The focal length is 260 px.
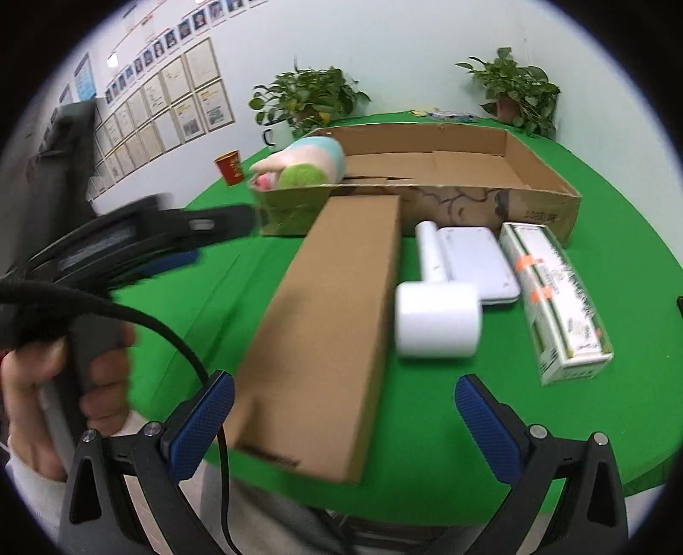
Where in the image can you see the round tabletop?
(598, 410)

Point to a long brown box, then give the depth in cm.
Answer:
(325,316), 17.1 cm

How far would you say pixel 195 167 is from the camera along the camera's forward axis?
156.8 cm

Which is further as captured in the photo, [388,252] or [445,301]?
[388,252]

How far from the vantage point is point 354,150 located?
0.58 meters

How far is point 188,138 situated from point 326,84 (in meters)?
1.17

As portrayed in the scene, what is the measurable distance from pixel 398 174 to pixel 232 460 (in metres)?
0.50

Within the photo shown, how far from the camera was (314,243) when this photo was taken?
0.23 meters

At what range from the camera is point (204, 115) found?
4.127 feet

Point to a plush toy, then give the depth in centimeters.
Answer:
(307, 167), 29.3 centimeters

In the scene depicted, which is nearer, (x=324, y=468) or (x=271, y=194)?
(x=324, y=468)

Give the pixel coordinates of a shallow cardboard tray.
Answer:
(542,171)

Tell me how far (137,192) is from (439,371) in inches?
112.20

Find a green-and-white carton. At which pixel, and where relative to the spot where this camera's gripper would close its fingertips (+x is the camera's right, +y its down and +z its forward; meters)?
(559,299), offset (0.183, -0.033, 0.036)

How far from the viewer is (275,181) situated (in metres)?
0.31

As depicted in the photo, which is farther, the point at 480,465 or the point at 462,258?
the point at 462,258

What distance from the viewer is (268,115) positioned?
0.99 m

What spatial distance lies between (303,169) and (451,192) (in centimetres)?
17.5

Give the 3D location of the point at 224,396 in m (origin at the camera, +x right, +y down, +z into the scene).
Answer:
(-0.048, 0.042, 0.094)

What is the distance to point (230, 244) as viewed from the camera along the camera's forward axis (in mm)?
378

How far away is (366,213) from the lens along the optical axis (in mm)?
251

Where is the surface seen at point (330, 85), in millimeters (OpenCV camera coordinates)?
(-50, -924, 884)
